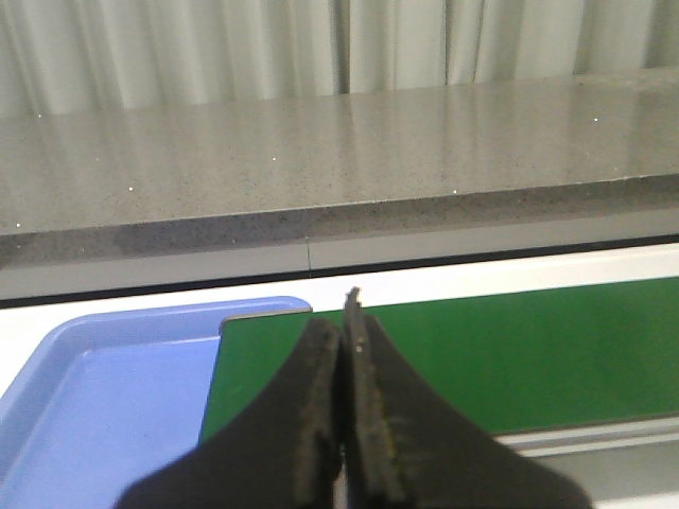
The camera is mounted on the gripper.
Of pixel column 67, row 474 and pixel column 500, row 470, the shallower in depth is pixel column 500, row 470.
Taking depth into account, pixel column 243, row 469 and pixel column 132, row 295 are sixty-two centimetres apart.
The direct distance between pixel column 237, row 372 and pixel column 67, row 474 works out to fifteen centimetres.
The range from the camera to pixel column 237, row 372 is thirty-nine centimetres.
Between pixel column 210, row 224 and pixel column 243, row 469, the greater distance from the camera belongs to pixel column 210, row 224.
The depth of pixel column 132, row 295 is sixty-three centimetres.
